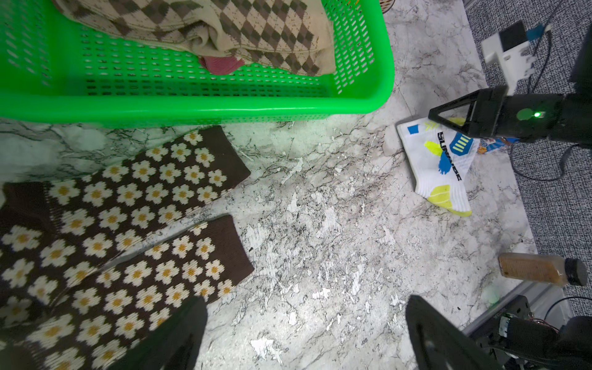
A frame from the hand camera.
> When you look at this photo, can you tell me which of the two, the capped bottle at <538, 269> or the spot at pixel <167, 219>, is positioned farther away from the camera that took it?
capped bottle at <538, 269>
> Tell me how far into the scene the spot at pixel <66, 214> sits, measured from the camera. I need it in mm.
175
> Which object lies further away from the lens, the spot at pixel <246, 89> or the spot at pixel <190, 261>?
spot at pixel <246, 89>
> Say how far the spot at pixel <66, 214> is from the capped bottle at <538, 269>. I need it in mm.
681
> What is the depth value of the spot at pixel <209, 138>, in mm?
240
